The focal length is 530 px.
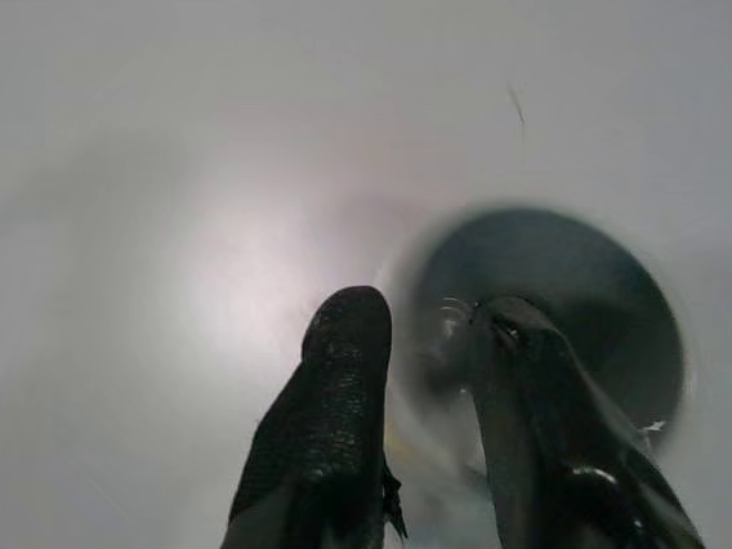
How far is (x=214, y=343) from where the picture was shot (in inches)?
6.93

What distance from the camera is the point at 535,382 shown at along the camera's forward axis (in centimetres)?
6.8

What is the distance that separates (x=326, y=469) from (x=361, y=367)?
0.02 meters

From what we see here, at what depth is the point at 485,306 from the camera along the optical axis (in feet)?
0.33

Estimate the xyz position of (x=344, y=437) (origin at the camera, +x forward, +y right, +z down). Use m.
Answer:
(0.061, -0.002, 0.019)

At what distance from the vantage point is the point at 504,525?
7.5cm

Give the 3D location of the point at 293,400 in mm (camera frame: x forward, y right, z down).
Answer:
(66, -9, 16)

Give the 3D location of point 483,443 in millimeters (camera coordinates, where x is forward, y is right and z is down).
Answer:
(85, 19, 28)

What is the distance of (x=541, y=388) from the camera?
67 millimetres

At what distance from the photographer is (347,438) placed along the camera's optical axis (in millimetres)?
61

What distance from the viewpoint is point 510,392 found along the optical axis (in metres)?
0.07

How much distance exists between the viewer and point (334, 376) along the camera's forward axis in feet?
0.22

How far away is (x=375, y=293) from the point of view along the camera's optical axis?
4.12 inches
